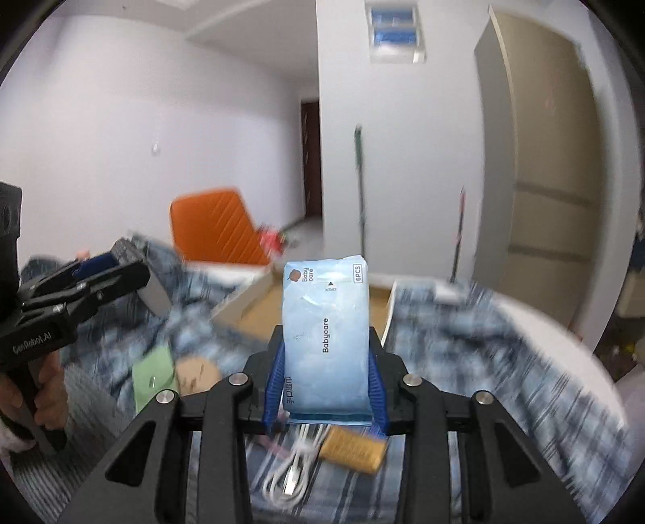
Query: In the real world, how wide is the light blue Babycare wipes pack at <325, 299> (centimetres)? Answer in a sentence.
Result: Edge to edge, the light blue Babycare wipes pack at <325, 299> spans 3.6 centimetres.
